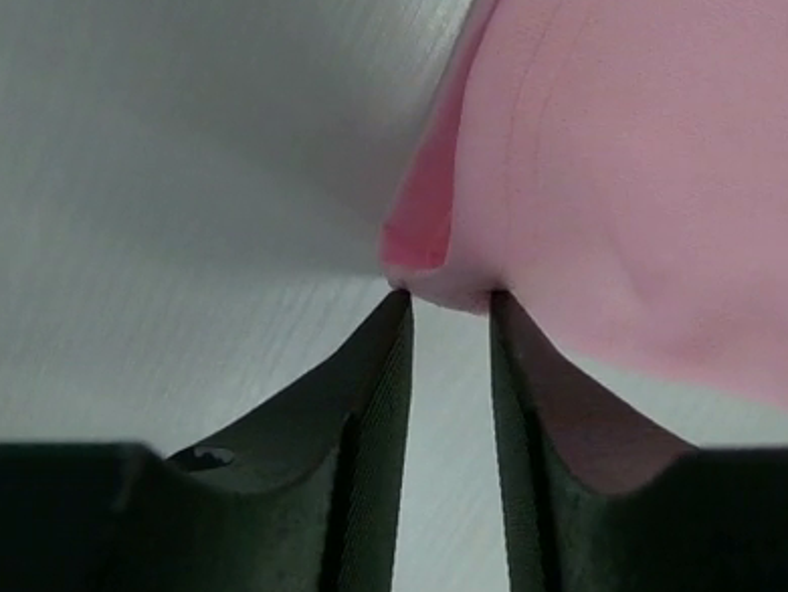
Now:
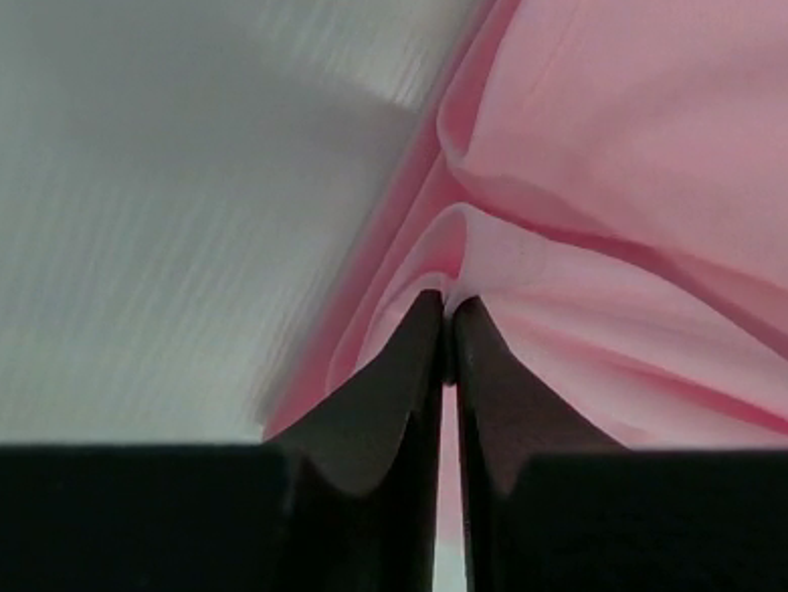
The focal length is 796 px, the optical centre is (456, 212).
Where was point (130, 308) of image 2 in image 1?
out of view
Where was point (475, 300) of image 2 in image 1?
on the gripper
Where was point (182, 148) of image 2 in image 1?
out of view
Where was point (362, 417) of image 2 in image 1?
on the gripper
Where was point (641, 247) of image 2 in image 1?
out of view
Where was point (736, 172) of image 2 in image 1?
out of view
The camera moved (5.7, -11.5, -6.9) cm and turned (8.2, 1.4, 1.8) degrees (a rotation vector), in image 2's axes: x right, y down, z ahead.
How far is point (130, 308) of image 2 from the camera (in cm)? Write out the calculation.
Match in image 1: out of view, so can't triangulate
Estimated depth ~ 17.6 cm
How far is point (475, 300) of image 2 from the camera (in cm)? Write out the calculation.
Match in image 1: it moves with the camera, so can't triangulate
Estimated depth ~ 14.1 cm
